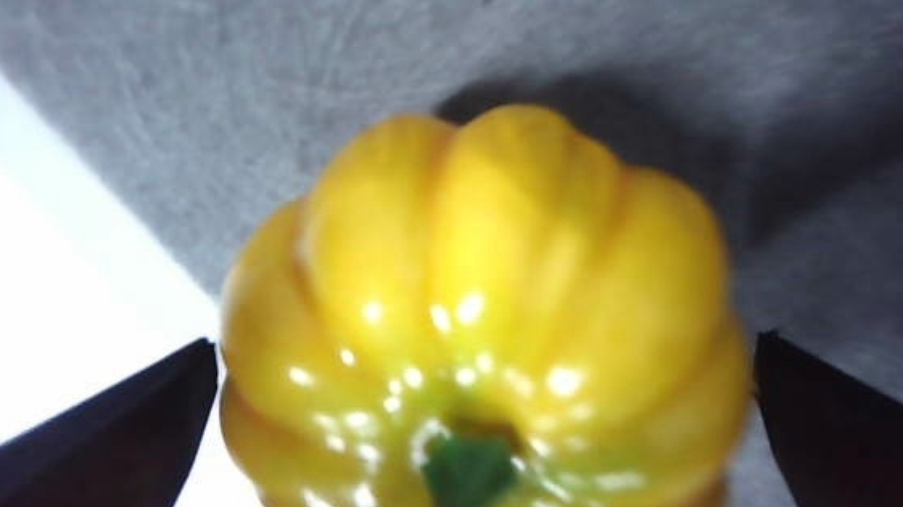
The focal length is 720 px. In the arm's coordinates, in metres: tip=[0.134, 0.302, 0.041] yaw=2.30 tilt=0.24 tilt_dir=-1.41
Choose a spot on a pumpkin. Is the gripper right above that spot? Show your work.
Pumpkin: at (478, 332)
Spot straight below the gripper: (490, 360)
Offset right in the picture ≈ 0.005 m
Offset up in the picture ≈ 0.020 m
Picture right, in the arm's axes = (cos(yaw), sin(yaw)) = (cos(2.30), sin(2.30)) = (-0.666, 0.746)
Picture up, in the arm's axes = (-sin(yaw), cos(yaw)) = (-0.746, -0.666)
Move = offset right * picture right + offset up * picture up = 0.005 * (-0.666, 0.746) + 0.020 * (-0.746, -0.666) = (-0.018, -0.010) m
Target = tip + move = (0.134, 0.302) + (-0.018, -0.010) = (0.116, 0.292) m
Length of the move = sqrt((-0.018)^2 + (-0.010)^2) = 0.021 m
Lined up (within 0.02 m)? 0.021 >= 0.02, so no
